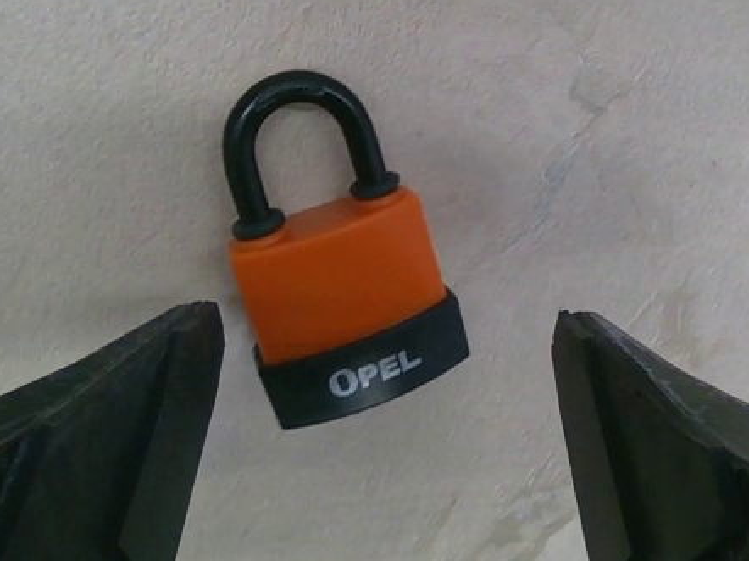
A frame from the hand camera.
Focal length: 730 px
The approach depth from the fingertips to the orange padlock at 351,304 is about 0.5 centimetres.
